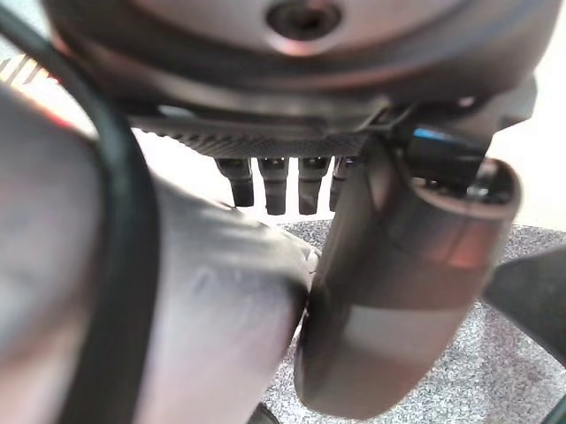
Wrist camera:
Please tell me whether the spot at [495, 359] or the spot at [161, 219] is farther from the camera.
Answer:
The spot at [495, 359] sits farther back.
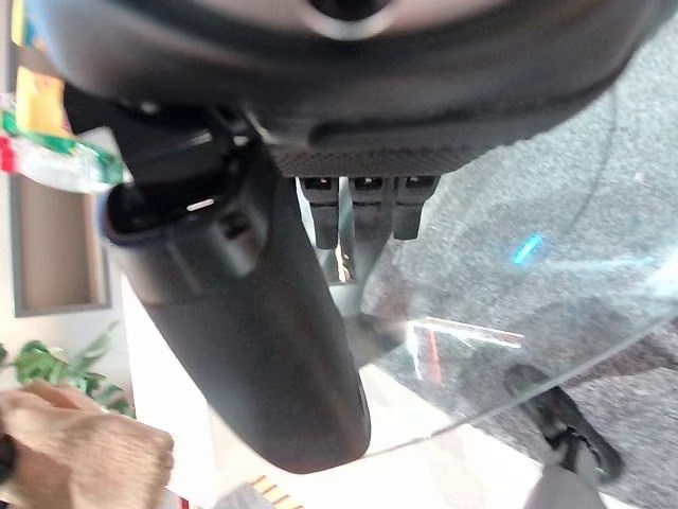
Please tell me whether the spot at [182, 73] or the spot at [580, 197] is farther from the camera.
Answer:
The spot at [580, 197] sits farther back.
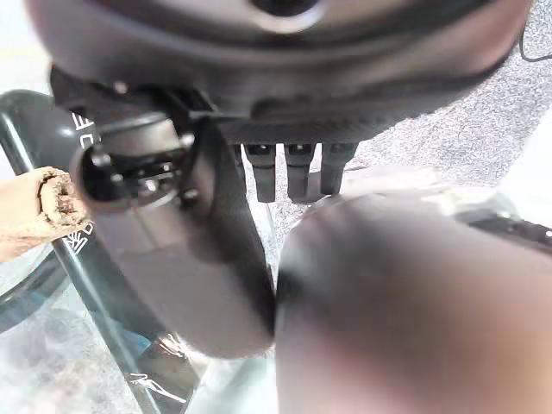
Please tell me whether the spot at [306, 341] or the spot at [164, 76] is farther from the camera.
Answer:
The spot at [306, 341] sits farther back.
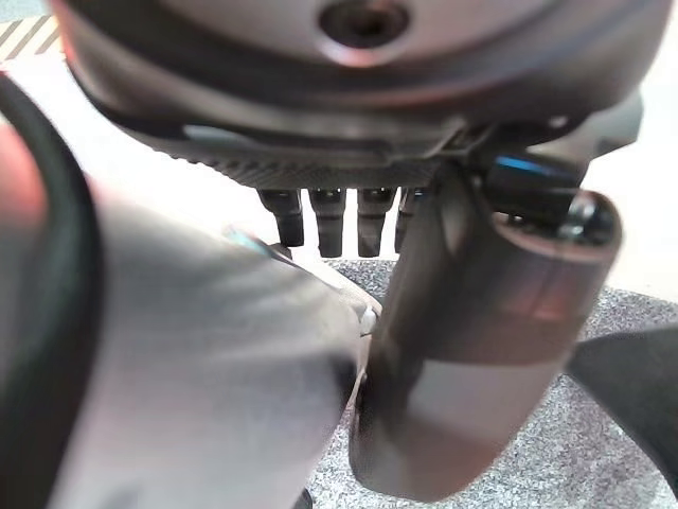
Please tell me whether the spot at [593, 424] or the spot at [217, 340] is farther from the camera.
Answer:
The spot at [593, 424] sits farther back.
